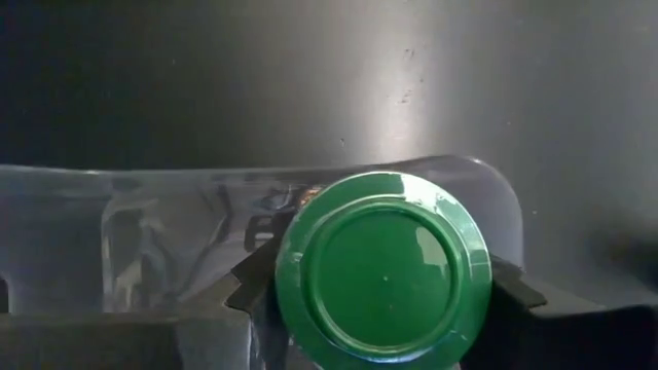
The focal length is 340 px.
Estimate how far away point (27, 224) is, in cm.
17.6
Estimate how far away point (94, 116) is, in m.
0.188
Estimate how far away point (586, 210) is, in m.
0.196
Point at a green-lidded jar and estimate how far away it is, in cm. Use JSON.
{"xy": [384, 267], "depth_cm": 6.6}
